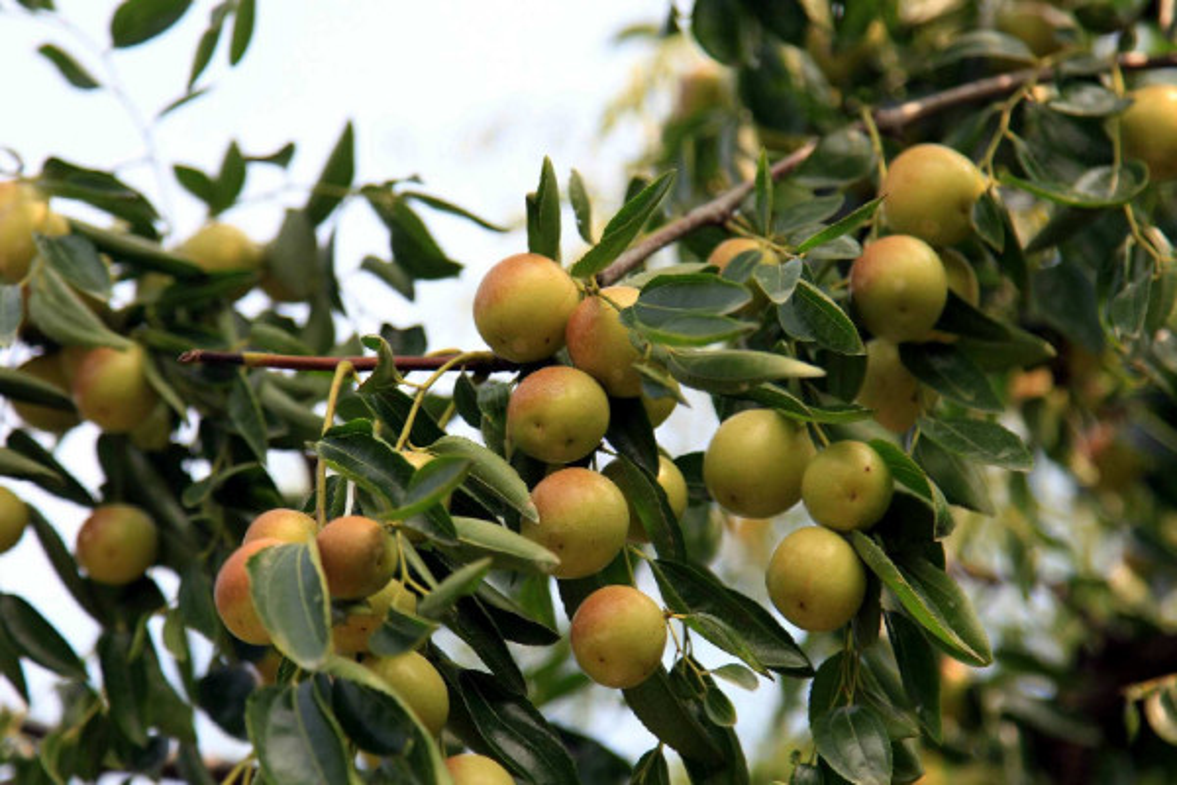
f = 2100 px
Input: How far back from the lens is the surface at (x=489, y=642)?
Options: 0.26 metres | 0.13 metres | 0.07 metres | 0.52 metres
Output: 0.52 metres
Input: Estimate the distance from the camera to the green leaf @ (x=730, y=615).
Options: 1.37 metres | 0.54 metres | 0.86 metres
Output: 0.54 metres
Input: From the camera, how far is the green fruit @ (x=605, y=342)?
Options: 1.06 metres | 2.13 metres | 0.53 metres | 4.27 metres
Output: 0.53 metres
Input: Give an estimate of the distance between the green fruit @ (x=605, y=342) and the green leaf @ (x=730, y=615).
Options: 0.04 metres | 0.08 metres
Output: 0.08 metres
